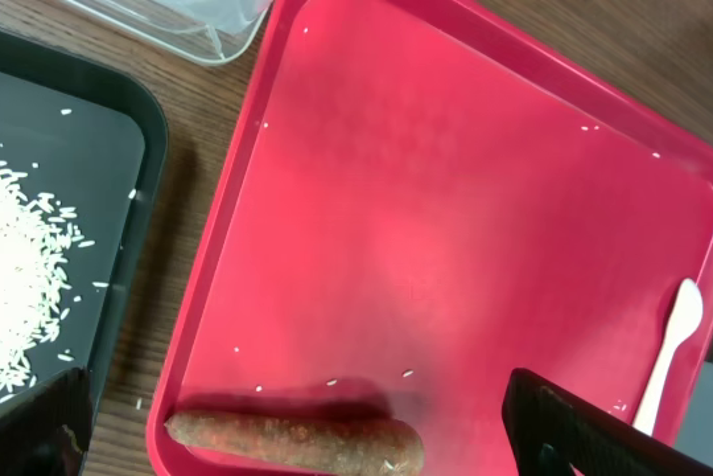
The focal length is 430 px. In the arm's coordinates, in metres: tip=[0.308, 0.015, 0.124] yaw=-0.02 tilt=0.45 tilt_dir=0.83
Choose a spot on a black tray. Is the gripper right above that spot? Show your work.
Black tray: at (95, 147)
Where the gripper would land: (219, 273)
Offset right in the picture ≈ -0.056 m
Offset up in the picture ≈ 0.063 m
Picture right, in the arm's axes = (cos(yaw), sin(yaw)) = (cos(-0.02), sin(-0.02)) = (1.000, -0.020)
Picture up, in the arm's axes = (-sin(yaw), cos(yaw)) = (0.020, 1.000)
Move = offset right × picture right + offset up × picture up = -0.056 × (1.000, -0.020) + 0.063 × (0.020, 1.000) = (-0.055, 0.064) m
Goal = tip + move = (0.308, 0.015) + (-0.055, 0.064) = (0.253, 0.079) m
Length of the move = √((-0.055)² + 0.064²) = 0.084 m
Lined up (within 0.02 m)? 0.084 ≥ 0.02, so no
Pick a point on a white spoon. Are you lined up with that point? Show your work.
White spoon: at (685, 317)
Where the gripper would land: (219, 273)
Offset right in the picture ≈ 0.363 m
Offset up in the picture ≈ -0.055 m
Picture right, in the arm's axes = (cos(yaw), sin(yaw)) = (cos(-0.02), sin(-0.02)) = (1.000, -0.020)
Picture up, in the arm's axes = (-sin(yaw), cos(yaw)) = (0.020, 1.000)
Move = offset right × picture right + offset up × picture up = 0.363 × (1.000, -0.020) + (-0.055) × (0.020, 1.000) = (0.362, -0.062) m
Goal = tip + move = (0.308, 0.015) + (0.362, -0.062) = (0.670, -0.047) m
Length of the move = √(0.362² + (-0.062)²) = 0.367 m
Lined up (within 0.02 m)? 0.367 ≥ 0.02, so no
